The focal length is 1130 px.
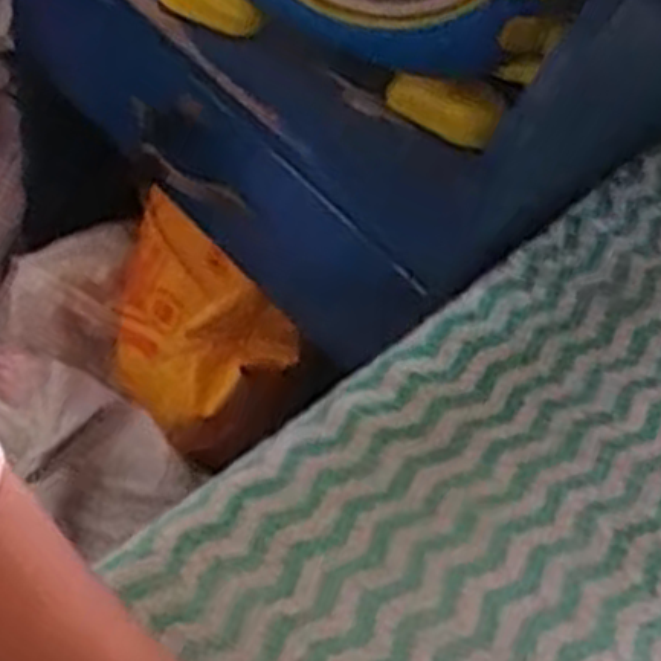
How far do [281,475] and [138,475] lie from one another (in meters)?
0.284

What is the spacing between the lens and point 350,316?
2.233 feet

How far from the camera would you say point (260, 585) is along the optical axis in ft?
1.618

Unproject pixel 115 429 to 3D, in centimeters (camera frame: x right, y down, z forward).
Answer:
(-14.9, 6.7, 79.0)

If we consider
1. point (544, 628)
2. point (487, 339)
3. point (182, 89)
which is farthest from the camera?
point (182, 89)

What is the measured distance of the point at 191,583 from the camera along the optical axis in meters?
0.489

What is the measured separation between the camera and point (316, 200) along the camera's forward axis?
25.20 inches

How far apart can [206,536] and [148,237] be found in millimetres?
423

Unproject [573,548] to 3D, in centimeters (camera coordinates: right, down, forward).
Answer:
(10.4, 9.3, 51.5)

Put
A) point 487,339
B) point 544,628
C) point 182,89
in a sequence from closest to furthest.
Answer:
point 544,628 < point 487,339 < point 182,89

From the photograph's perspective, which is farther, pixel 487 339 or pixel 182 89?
pixel 182 89

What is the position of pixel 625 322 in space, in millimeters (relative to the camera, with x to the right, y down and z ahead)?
(146, -5, 577)

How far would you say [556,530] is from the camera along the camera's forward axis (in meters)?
0.519

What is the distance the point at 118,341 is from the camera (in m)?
0.928

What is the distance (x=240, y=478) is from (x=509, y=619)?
5.02 inches

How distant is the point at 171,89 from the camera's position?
68.8 centimetres

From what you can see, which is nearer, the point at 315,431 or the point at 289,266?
the point at 315,431

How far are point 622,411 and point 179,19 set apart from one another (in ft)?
1.105

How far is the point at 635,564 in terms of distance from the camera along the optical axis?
51.5 cm

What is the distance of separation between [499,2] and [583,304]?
16.2cm

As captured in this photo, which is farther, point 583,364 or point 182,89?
point 182,89

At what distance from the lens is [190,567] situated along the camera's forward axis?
19.41 inches

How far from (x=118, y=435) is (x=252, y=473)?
0.953 feet
